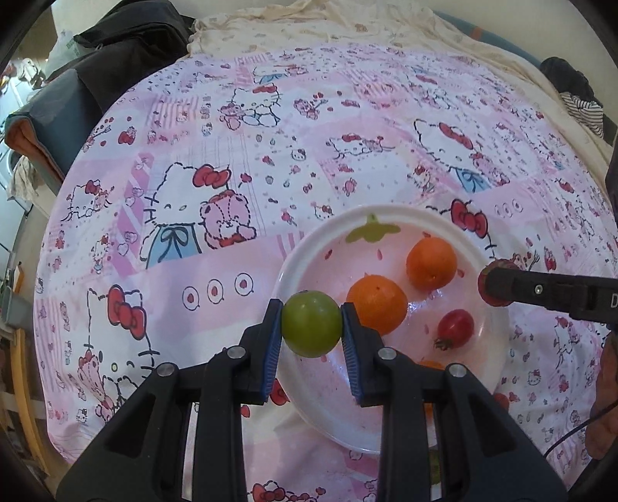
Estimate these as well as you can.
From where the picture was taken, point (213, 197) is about 203 mm away.
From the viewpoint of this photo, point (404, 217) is 199 mm away.
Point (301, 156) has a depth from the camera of 243 mm.
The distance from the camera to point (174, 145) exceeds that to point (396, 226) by 43 mm.
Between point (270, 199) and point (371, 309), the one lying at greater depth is point (270, 199).
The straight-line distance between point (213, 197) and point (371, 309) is 165 mm.
